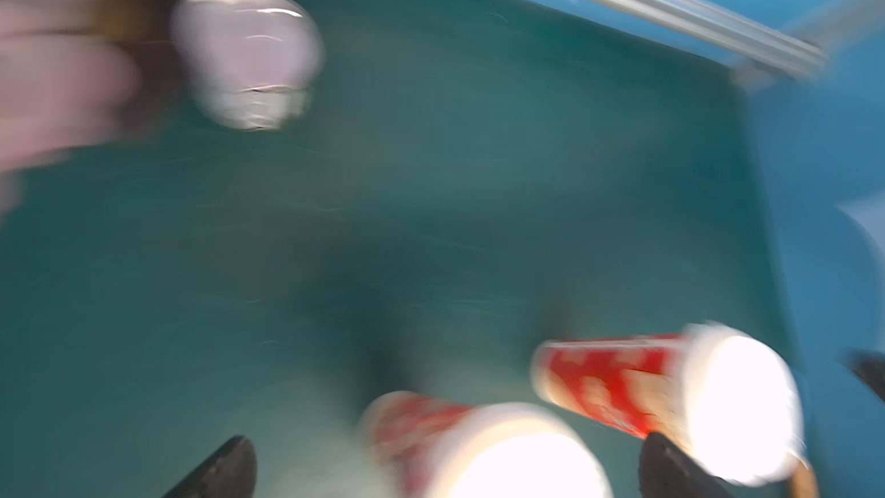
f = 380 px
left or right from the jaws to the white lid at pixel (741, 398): Right
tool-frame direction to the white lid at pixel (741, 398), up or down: Down
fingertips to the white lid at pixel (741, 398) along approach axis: 4.4 inches
